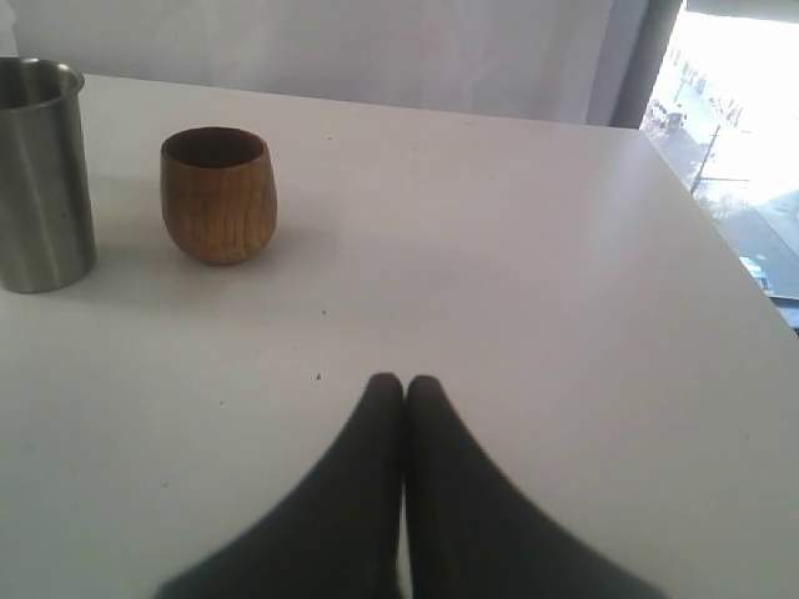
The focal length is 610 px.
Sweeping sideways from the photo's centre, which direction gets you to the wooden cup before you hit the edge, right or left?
left

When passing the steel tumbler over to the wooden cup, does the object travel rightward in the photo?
yes

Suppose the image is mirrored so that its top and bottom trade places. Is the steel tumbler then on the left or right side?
left

